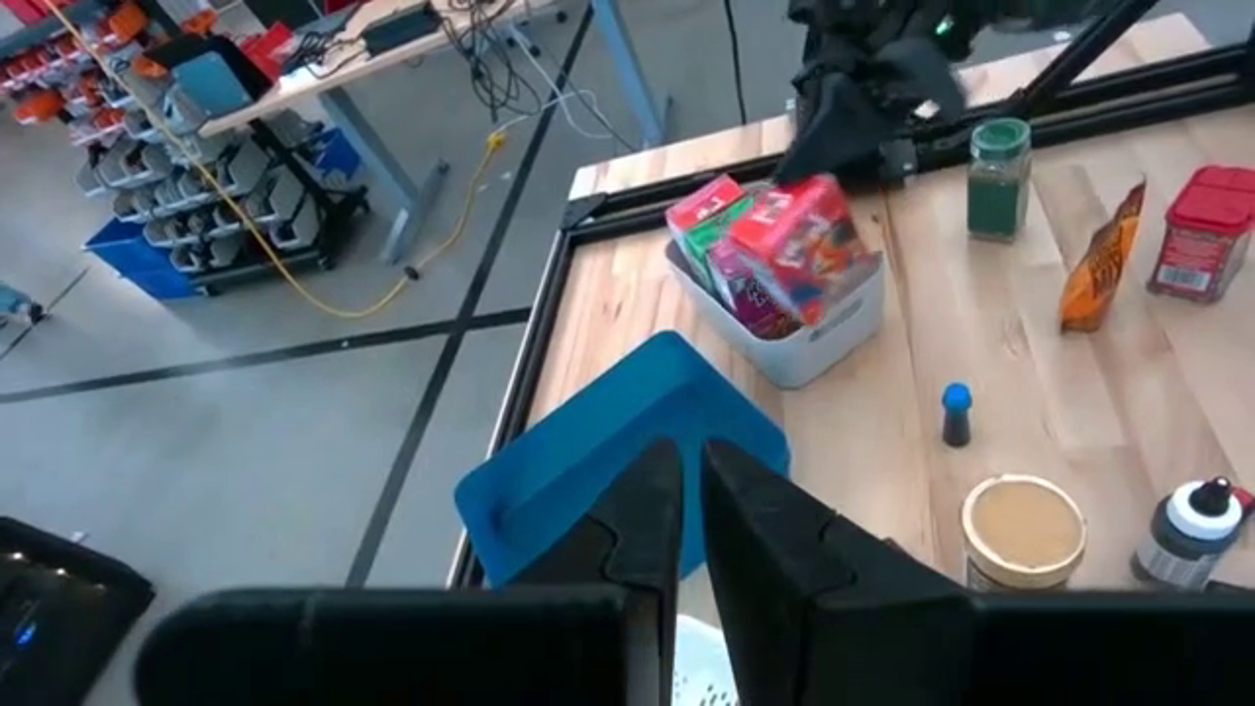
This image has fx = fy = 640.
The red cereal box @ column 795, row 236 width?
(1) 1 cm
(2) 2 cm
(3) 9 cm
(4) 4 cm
(3)
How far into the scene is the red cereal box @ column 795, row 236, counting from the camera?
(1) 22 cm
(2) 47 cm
(2)
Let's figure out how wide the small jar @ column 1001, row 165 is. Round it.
5 cm
